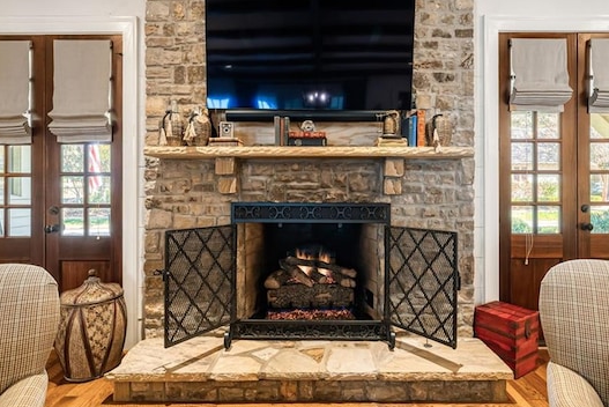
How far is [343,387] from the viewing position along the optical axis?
7.48ft

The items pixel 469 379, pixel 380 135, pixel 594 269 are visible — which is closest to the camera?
pixel 594 269

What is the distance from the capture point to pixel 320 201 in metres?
2.77

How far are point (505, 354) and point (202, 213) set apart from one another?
234 centimetres

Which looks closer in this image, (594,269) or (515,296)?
(594,269)

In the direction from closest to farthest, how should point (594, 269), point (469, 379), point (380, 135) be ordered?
point (594, 269), point (469, 379), point (380, 135)

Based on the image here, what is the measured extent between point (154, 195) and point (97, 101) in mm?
922

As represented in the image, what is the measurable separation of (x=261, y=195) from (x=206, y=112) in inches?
28.6

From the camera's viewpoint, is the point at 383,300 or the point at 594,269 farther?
the point at 383,300

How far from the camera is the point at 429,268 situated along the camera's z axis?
8.58ft

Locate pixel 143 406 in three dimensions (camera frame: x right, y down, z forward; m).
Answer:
(-0.94, 1.19, 2.28)

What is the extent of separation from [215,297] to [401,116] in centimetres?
187

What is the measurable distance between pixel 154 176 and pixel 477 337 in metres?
2.66

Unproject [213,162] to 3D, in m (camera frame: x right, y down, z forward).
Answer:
(-0.67, -0.31, 2.79)

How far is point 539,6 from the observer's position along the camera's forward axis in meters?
2.88

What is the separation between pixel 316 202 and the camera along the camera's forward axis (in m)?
2.61

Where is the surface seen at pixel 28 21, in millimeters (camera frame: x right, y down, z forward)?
(-2183, -1443, 2965)

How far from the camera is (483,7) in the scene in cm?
289

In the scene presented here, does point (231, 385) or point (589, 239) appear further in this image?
point (589, 239)

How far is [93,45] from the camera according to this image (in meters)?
2.94

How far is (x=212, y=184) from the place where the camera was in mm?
2785

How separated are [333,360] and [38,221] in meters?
2.54

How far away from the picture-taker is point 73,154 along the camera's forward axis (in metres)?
3.04
